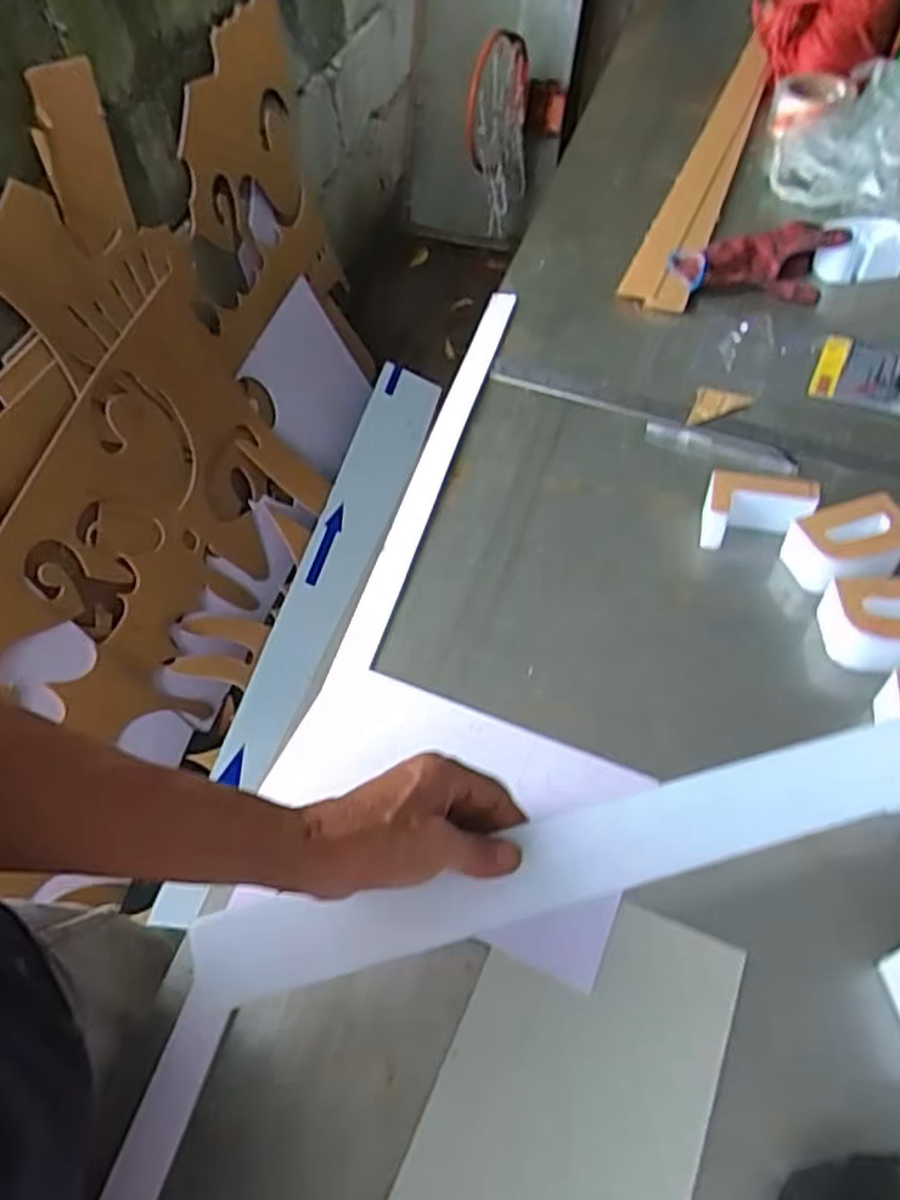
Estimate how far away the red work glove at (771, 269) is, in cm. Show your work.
Opposite edges: (670, 269), (850, 233)
Real size ≈ 19.9 cm
Apparent size = √((850 − 670)² + (269 − 233)²) = 184 px
Focal length ≈ 800 px
Distance from the camera = focal length × real size ÷ apparent size = 800 × 19.9 ÷ 184 = 86.5 cm
